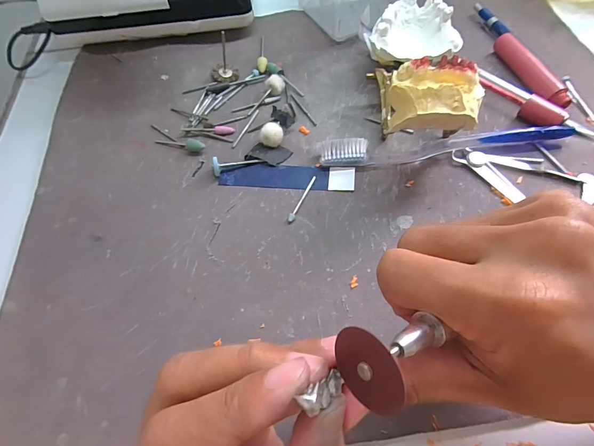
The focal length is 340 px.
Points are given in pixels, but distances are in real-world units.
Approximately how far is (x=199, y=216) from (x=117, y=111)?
0.143 m

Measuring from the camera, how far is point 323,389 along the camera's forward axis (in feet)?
0.339

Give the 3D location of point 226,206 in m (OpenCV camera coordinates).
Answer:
(-0.052, -0.012, 0.254)

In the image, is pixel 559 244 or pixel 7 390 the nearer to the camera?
pixel 559 244

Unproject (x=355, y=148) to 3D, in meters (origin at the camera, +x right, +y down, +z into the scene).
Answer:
(0.044, -0.057, 0.258)

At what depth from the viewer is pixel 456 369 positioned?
0.402 ft

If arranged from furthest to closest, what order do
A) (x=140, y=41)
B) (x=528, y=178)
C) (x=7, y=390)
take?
(x=140, y=41)
(x=528, y=178)
(x=7, y=390)

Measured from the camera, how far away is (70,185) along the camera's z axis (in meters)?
0.269

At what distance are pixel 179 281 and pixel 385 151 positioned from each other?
18.1cm

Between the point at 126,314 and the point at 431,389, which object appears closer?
the point at 431,389

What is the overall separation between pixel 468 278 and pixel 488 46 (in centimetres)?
30.6

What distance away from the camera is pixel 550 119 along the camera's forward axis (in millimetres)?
259

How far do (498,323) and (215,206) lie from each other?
0.199 metres

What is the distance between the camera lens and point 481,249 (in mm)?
118

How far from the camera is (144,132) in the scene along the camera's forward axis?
29.3 cm

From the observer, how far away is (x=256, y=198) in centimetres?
25.6

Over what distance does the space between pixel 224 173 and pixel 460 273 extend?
19.8cm

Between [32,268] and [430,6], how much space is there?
1.212ft

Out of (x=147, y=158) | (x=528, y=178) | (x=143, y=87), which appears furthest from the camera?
(x=143, y=87)

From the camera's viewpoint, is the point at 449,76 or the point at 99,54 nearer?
the point at 449,76

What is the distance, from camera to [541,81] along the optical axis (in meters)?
0.280

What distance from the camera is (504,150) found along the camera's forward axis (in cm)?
26.4

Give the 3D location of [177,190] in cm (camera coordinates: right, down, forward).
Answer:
(-9.2, -2.5, 26.3)
